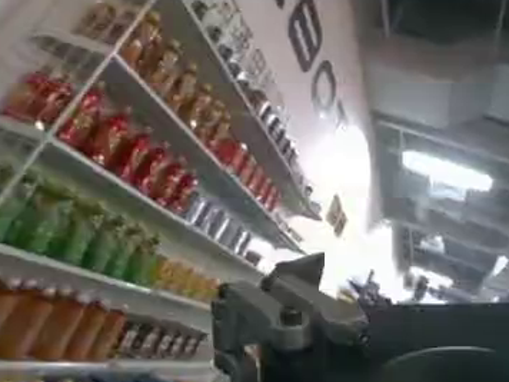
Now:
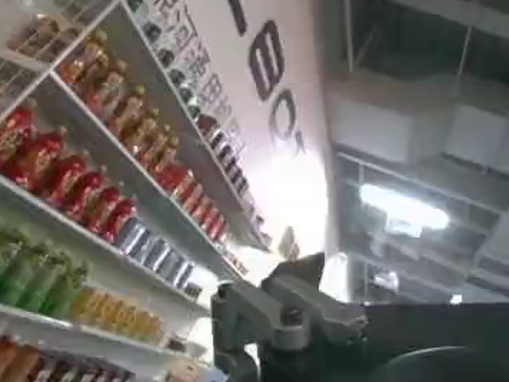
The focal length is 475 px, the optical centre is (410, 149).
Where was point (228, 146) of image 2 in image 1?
[276, 119]
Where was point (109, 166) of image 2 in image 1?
[171, 142]
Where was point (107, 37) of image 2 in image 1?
[160, 17]
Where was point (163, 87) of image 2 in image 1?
[214, 64]
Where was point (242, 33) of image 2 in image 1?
[281, 5]
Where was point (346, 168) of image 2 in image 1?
[387, 135]
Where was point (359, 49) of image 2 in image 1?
[394, 14]
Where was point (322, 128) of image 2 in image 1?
[362, 96]
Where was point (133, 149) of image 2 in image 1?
[191, 125]
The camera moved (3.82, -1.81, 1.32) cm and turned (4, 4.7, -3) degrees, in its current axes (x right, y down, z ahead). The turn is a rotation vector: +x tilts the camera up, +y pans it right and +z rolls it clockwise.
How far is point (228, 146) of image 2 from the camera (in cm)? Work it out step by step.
Same point in image 1: (276, 119)
Lens distortion: small
With the camera's turn undone = (276, 119) rotated by (-4, -4.7, 3) degrees = (234, 144)
Disparity in x = 234 - 228 = 6 px, too small to triangulate
Depth ~ 274.5 cm
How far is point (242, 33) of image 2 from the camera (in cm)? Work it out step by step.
Same point in image 1: (281, 5)
Lens distortion: small
With the camera's turn undone = (281, 5) rotated by (-4, -4.7, 3) degrees = (248, 30)
Disparity in x = 248 - 242 = 6 px, too small to triangulate
Depth ~ 295.0 cm
